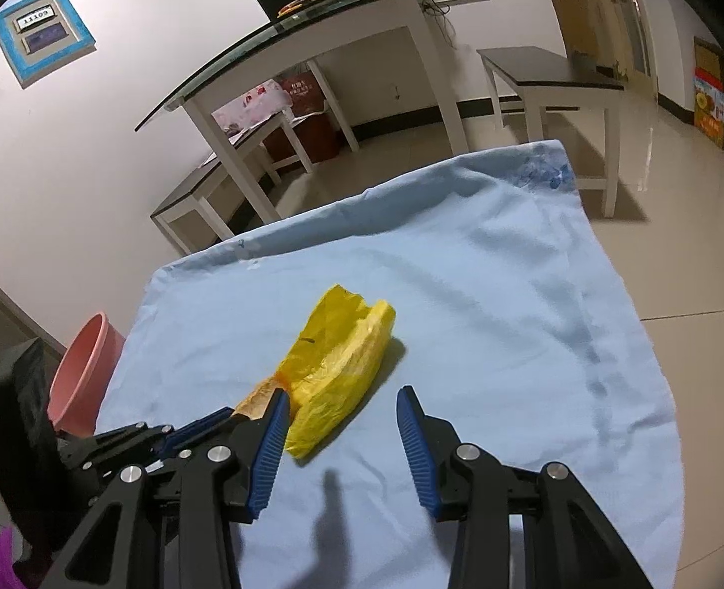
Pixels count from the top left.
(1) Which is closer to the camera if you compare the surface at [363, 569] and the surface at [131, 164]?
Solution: That would be the surface at [363, 569].
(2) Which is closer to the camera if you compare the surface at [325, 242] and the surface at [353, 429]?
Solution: That would be the surface at [353, 429].
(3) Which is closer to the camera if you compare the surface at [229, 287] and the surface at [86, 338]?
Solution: That would be the surface at [229, 287].
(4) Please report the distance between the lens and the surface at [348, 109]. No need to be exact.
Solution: Roughly 64 inches.
